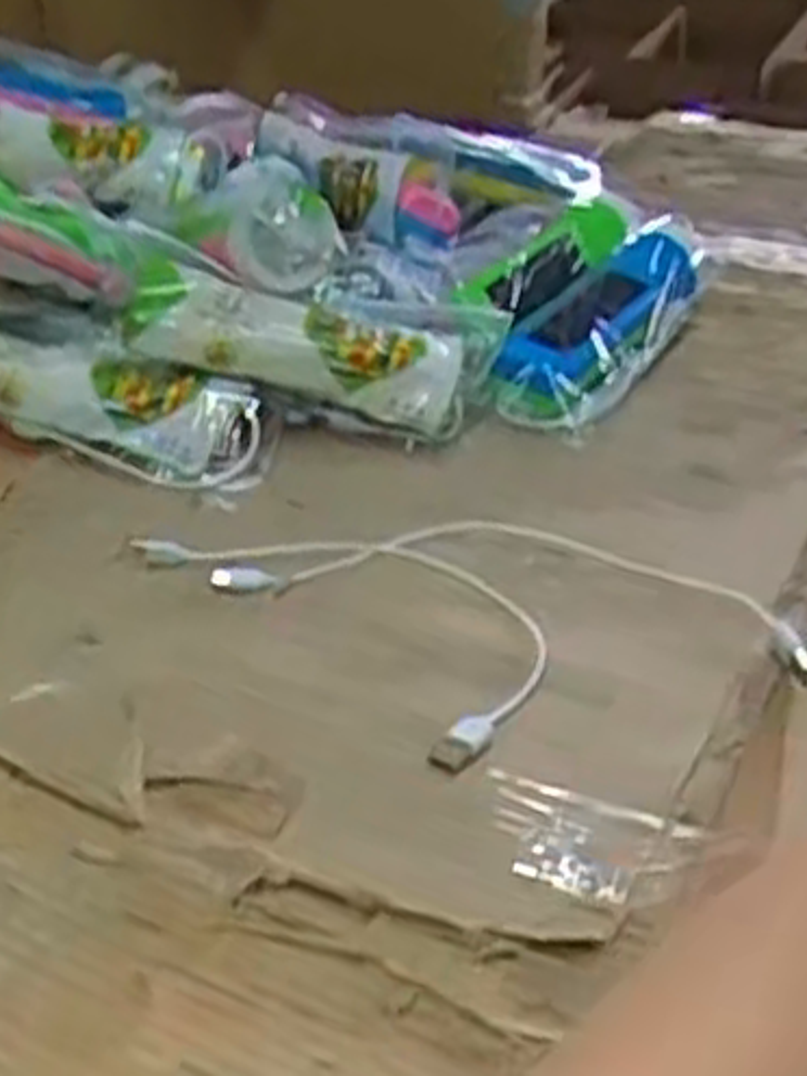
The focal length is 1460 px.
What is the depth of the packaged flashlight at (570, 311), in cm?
80.2
